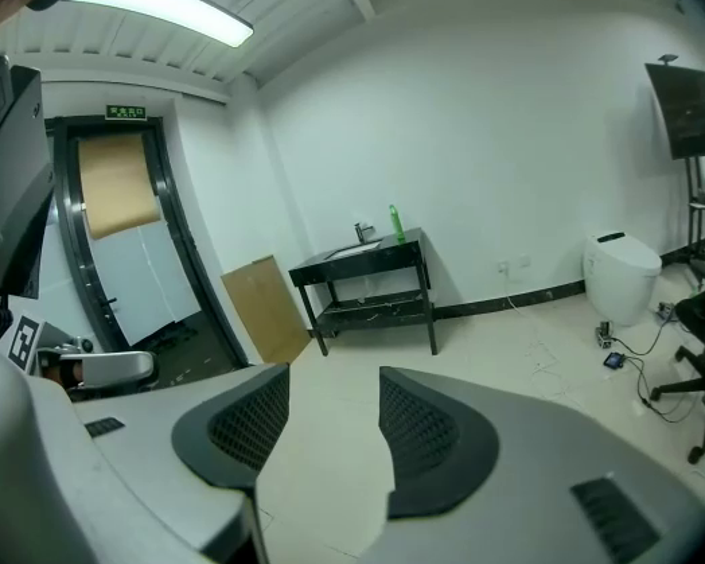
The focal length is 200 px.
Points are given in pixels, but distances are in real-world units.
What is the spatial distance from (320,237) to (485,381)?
1665 mm

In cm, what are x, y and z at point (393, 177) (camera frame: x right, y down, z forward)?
(32.2, -79.6, 142.1)

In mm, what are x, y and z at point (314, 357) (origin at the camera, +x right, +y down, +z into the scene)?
(-339, 685, 1764)

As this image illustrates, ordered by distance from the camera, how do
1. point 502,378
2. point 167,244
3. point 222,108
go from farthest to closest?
point 222,108, point 167,244, point 502,378

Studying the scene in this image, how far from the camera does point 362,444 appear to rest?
902mm

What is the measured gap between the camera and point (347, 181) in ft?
5.064

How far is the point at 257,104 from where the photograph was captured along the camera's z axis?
138.3 cm

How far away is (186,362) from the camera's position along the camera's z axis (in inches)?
51.24

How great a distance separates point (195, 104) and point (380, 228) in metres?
2.025

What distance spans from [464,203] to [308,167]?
4.316 ft

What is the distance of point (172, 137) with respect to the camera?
3.462 ft

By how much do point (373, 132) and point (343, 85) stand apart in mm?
499

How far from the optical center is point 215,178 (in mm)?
1333

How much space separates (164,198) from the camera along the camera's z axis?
118.1 centimetres

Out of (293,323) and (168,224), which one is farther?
(293,323)

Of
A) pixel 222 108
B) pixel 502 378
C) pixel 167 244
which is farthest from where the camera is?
pixel 222 108

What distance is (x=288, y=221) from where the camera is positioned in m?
1.661

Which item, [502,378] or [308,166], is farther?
[308,166]

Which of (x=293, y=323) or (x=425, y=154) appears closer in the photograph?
(x=425, y=154)

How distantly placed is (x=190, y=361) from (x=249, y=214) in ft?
4.499

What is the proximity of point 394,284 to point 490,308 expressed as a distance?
0.842m

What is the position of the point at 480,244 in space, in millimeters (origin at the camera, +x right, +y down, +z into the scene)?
(979, -273, 1397)

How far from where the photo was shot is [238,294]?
55.99 inches
